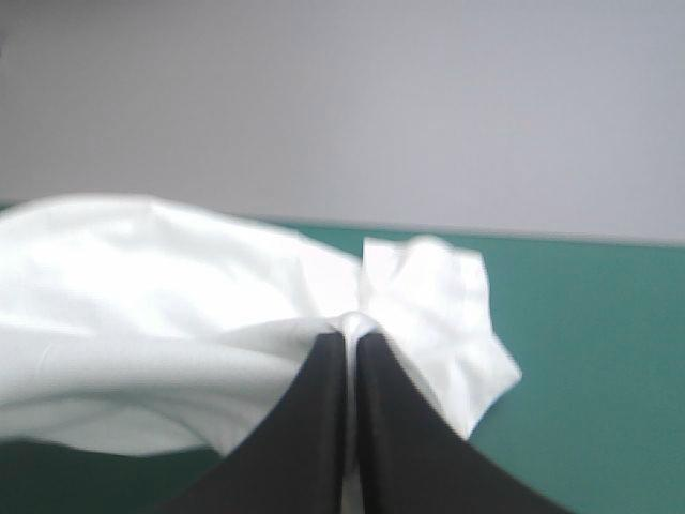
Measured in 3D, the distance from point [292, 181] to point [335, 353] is 15.9 inches.
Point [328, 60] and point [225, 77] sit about 4.5 inches from each other.
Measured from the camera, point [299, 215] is 18.9 inches away.
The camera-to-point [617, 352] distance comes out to 15.7 inches.
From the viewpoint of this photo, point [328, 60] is 23.3 inches away.
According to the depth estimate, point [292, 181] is 19.7 inches from the camera.
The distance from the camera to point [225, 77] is 22.9 inches.
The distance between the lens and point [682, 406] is 14.8 inches.
